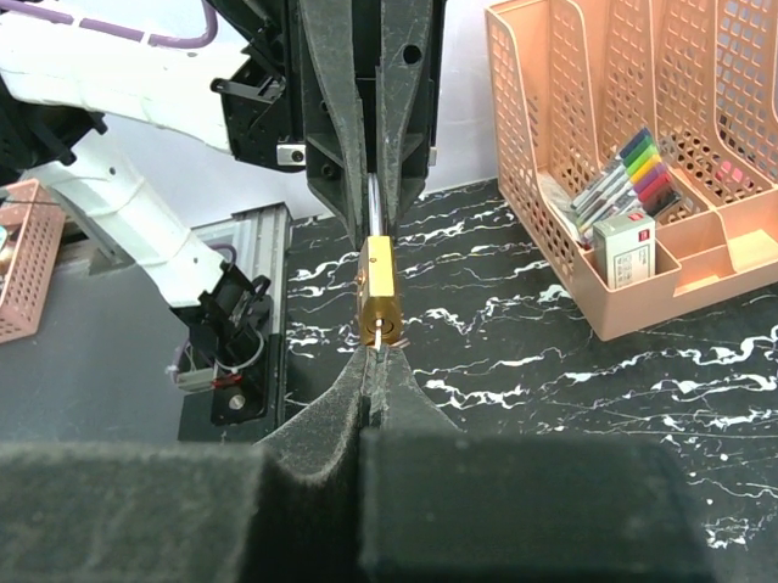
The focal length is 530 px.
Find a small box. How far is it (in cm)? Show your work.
Position in the image: (625, 233)
Edge pixels: (621, 215), (632, 282)
Span in pixels = √((632 - 621)² + (282 - 215)²) = 68 px
Actual span ≈ 7.5 cm
Distance = focal length · actual span / span in pixels = 530 · 7.5 / 68 = 58.5 cm
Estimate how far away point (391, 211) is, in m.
0.196
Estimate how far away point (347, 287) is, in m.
0.748
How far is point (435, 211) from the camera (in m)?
0.820
